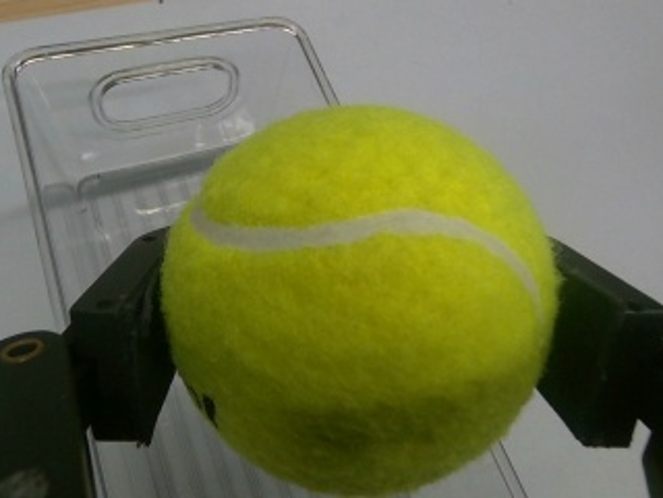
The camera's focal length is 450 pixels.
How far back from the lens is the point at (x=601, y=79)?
about 0.314 metres
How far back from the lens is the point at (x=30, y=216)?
about 0.196 metres
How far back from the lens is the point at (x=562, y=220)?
about 0.262 metres
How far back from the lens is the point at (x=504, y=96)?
about 0.287 metres
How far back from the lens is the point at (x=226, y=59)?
about 0.192 metres
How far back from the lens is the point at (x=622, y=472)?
about 0.214 metres
